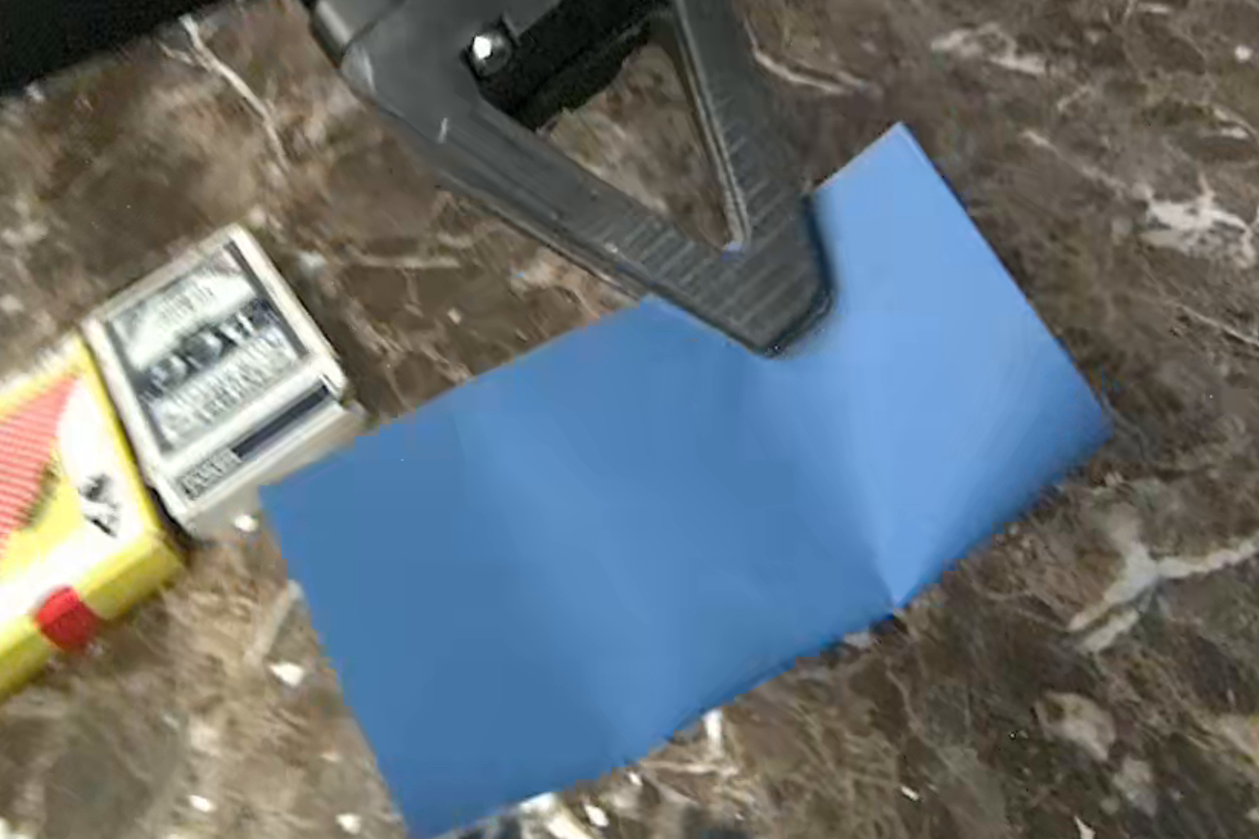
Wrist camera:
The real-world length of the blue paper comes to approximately 4.5in.
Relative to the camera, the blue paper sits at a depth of 6.1in.
